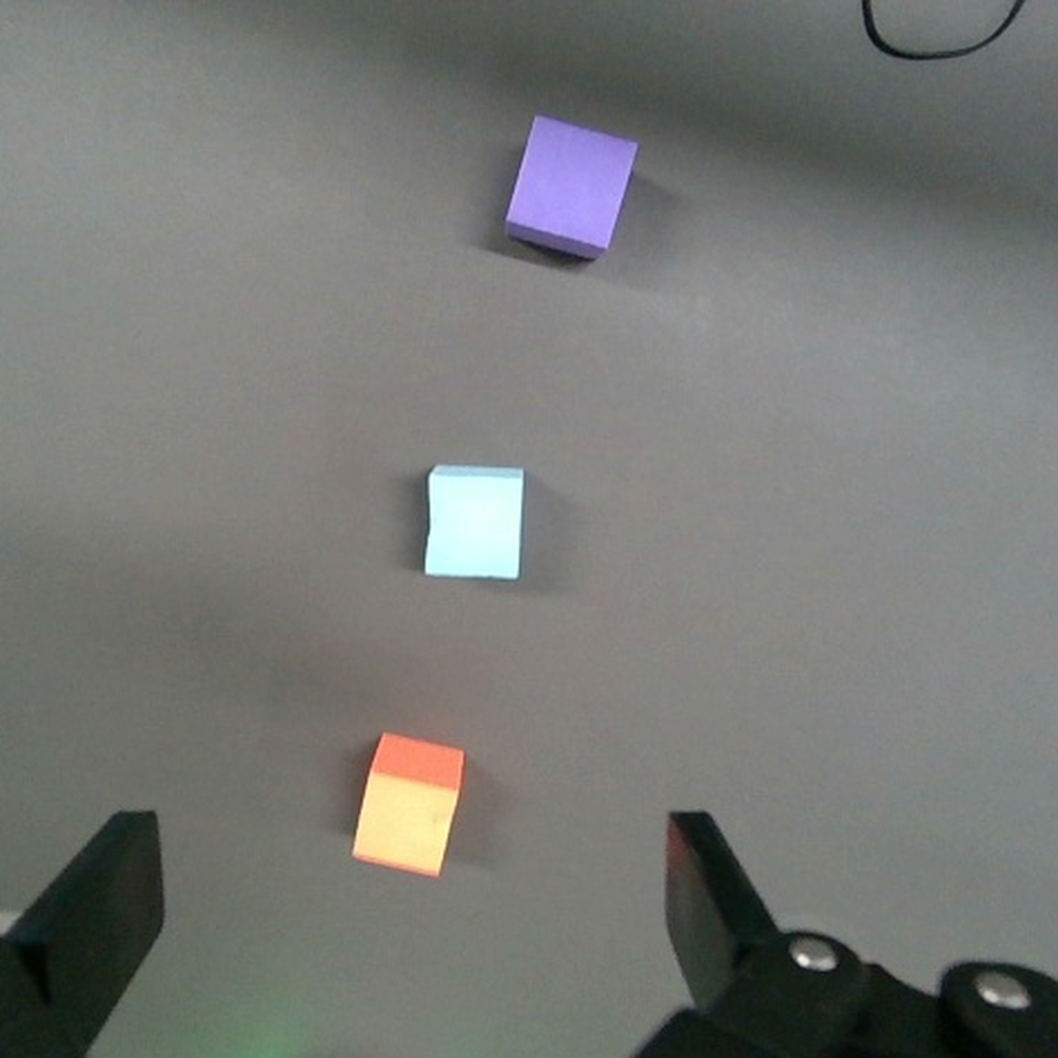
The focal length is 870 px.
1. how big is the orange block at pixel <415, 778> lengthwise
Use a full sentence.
The span of the orange block at pixel <415, 778> along its longest direction is 8.7cm.
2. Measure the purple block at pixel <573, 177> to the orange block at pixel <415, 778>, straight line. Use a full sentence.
Measured in 3D, the distance from the purple block at pixel <573, 177> to the orange block at pixel <415, 778> is 38.8cm.
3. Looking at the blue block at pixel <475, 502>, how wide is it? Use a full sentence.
The blue block at pixel <475, 502> measures 5.4cm across.
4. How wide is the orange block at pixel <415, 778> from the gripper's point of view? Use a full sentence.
To grasp the orange block at pixel <415, 778>, the gripper must open about 5.9cm.
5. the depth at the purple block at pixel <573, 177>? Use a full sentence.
In camera coordinates, the purple block at pixel <573, 177> has a depth of 49.2cm.
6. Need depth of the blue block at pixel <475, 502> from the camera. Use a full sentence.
The camera sees the blue block at pixel <475, 502> at a depth of 52.8cm.
